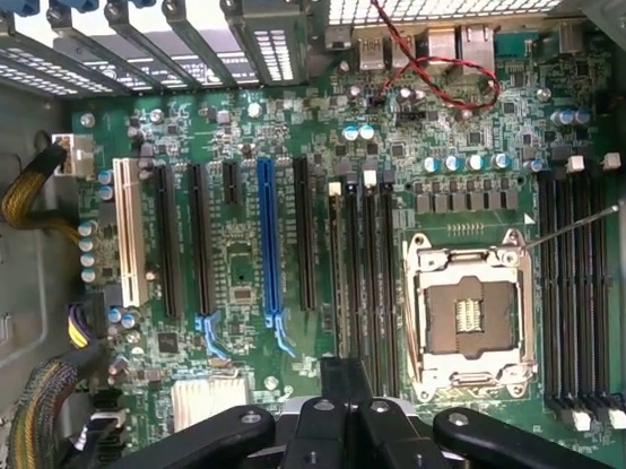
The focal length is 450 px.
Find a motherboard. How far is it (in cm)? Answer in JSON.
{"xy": [270, 231], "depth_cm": 25.9}
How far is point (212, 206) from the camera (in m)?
0.265
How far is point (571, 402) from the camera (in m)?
0.258
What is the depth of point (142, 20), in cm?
15.6
